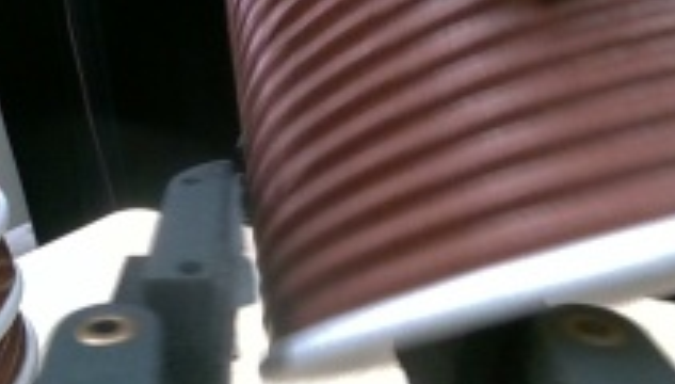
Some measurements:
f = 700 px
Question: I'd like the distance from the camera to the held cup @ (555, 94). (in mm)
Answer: I'd say 70 millimeters.

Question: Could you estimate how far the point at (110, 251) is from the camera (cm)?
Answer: About 55.9 centimeters.

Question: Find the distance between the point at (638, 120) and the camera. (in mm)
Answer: I'd say 69 millimeters.

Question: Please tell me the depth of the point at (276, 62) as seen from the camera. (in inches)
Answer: It's 3.4 inches away.

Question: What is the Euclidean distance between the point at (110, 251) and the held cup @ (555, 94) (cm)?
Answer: I get 53.5 centimeters.

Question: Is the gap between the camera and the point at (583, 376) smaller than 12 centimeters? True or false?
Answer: True

